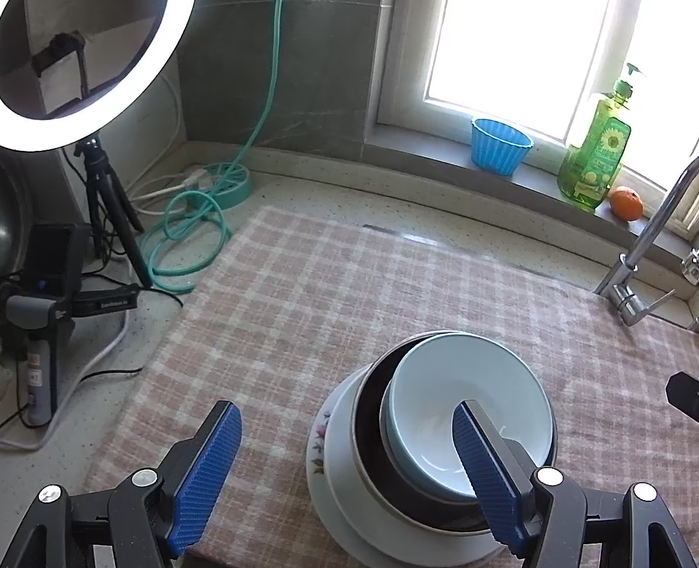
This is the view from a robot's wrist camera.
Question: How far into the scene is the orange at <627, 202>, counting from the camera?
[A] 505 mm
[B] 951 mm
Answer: A

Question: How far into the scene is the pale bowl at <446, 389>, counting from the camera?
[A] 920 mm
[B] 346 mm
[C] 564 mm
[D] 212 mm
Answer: D

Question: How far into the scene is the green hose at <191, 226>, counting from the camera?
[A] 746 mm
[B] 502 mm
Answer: B

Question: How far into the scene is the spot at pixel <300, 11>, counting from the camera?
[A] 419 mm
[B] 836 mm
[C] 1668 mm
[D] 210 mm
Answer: A

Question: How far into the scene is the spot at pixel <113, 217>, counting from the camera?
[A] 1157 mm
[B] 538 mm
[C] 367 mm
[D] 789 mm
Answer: C

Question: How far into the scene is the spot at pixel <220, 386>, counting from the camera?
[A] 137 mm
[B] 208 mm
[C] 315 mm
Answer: C

